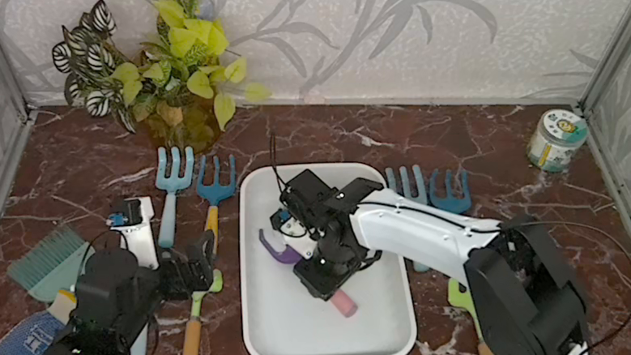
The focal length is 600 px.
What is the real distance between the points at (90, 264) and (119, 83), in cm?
39.1
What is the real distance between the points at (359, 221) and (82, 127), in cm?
70.8
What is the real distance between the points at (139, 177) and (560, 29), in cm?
84.9
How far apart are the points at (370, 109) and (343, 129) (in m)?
0.086
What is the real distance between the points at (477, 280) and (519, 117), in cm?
76.8
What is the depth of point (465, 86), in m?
1.253
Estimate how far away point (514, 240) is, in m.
0.594
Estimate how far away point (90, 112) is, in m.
1.003
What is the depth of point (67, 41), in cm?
99.5
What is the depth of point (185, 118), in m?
1.095
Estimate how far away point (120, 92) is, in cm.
94.8
